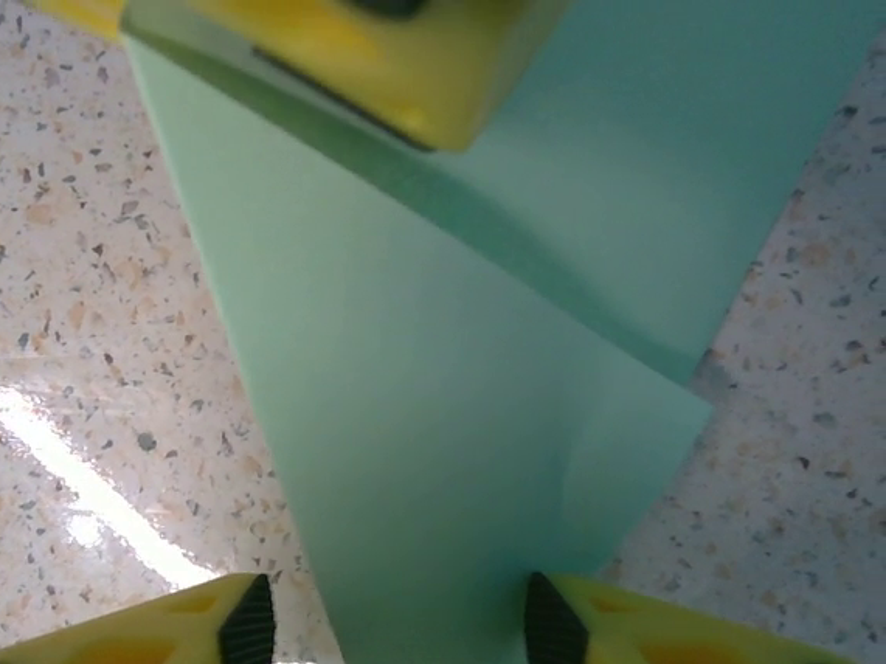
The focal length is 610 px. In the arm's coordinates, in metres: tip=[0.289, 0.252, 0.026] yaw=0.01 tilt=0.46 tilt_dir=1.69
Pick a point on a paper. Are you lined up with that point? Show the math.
Paper: at (467, 442)
Spot straight below the gripper: (404, 576)
Error right in the picture: about 0.011 m
Error up in the picture: about 0.023 m
Picture right, in the arm's axes = (cos(yaw), sin(yaw)) = (cos(0.01), sin(0.01)) = (1.000, 0.010)
Picture up, in the arm's axes = (-sin(yaw), cos(yaw)) = (-0.010, 1.000)
Move = error right * picture right + error up * picture up = 0.011 * (1.000, 0.010) + 0.023 * (-0.010, 1.000) = (0.011, 0.023) m
New position = tip + move = (0.289, 0.252) + (0.011, 0.023) = (0.300, 0.275) m
Length of the move = sqrt(0.011^2 + 0.023^2) = 0.025 m
Lined up (within 0.02 m)? 0.025 >= 0.02, so no
